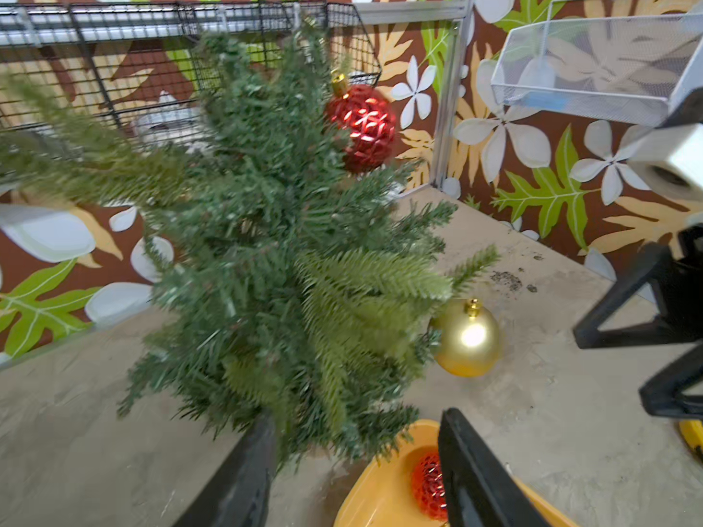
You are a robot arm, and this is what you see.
**Along the approach direction, how far must the gripper still advance to reach the red bauble @ <359, 110>? Reply in plain English.**
Only counting the approach direction, the red bauble @ <359, 110> is forward of the fingertip plane by 6.0 inches.

**What is the depth gap between the gripper fingertips and the tree, along the approach direction only? Reply in plain English.**
Counting only the direction the gripper points, the tree is ahead of the jaw tips by 4.4 inches.

**Is my end effector aligned on the red bauble @ <359, 110> inside 2 inches?**
no

**Would you say the gold bauble @ <468, 353> is left or right of the gripper? Reply in plain English.**
To grasp the gold bauble @ <468, 353>, the jaws have to slide right.

**In the approach direction, what's the distance between the fingertips and the gold bauble @ <468, 353>? Reply in plain English.**
In the pointing direction, the distance still to close between the jaws and the gold bauble @ <468, 353> is 4.7 inches.

**left or right of the jaws: the tree
Reply in plain English.**
Horizontally, the tree is offset from the gripper to the left.

